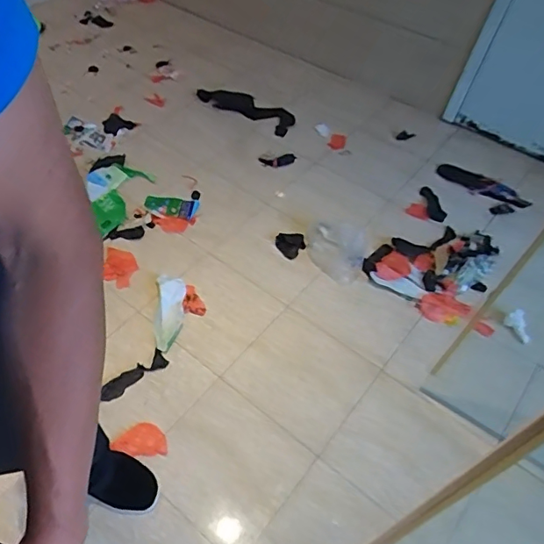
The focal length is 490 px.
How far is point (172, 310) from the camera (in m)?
1.355
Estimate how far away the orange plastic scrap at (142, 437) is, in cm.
119.0
